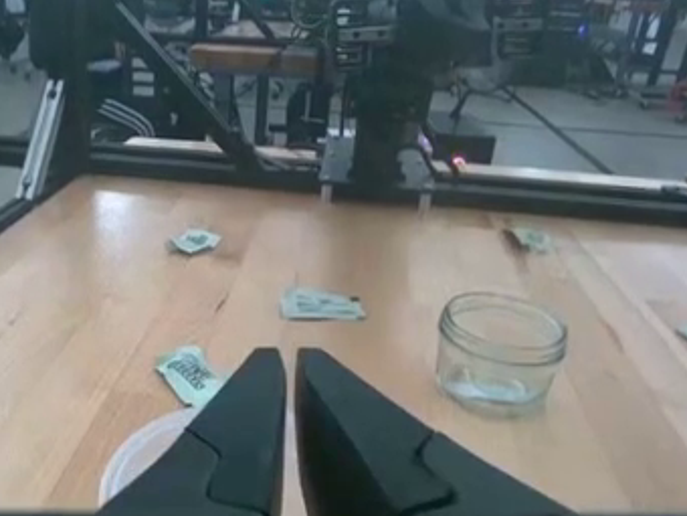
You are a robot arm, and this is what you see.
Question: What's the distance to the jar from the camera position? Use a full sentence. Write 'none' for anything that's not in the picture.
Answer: The photo places the jar at a depth of 38.6 centimeters.

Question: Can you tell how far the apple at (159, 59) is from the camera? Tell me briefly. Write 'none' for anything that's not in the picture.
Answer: none

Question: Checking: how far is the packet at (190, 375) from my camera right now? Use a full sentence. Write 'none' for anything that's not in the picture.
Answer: From the lens, the packet at (190, 375) is about 39.6 centimeters away.

